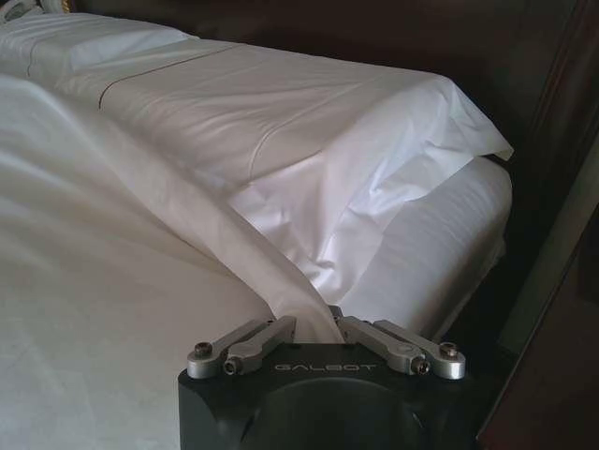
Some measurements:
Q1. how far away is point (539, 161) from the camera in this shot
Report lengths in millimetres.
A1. 625 millimetres

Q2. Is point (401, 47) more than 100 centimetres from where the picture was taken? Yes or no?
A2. No

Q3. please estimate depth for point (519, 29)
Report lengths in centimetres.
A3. 57 centimetres

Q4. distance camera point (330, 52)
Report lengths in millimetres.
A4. 786 millimetres

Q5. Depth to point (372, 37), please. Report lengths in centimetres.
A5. 72 centimetres

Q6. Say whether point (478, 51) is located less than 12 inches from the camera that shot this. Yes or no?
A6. No

